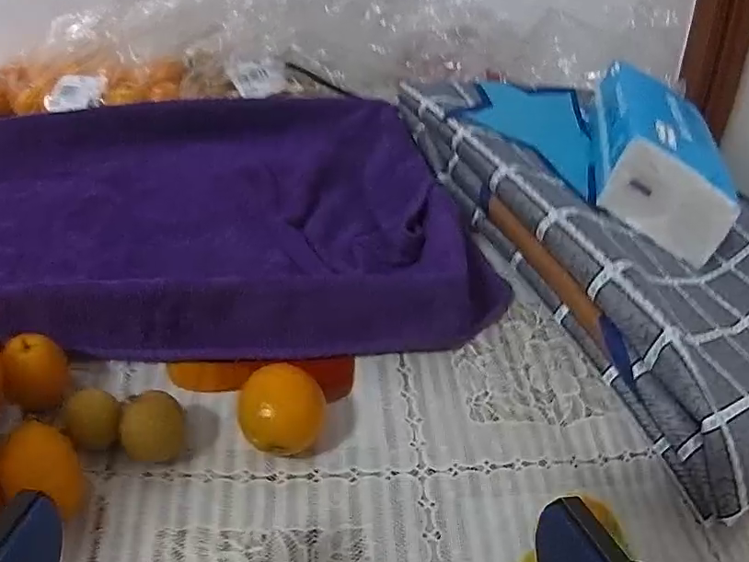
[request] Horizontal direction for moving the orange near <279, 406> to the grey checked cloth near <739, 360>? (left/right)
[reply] Right
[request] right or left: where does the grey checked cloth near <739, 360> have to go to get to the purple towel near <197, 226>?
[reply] Left
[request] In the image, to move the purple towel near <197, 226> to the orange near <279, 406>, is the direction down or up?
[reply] Down
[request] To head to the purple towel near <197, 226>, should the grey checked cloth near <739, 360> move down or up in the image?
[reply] Up
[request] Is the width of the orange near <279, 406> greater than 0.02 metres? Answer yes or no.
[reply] Yes
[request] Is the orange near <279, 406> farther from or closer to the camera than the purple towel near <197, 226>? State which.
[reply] Closer
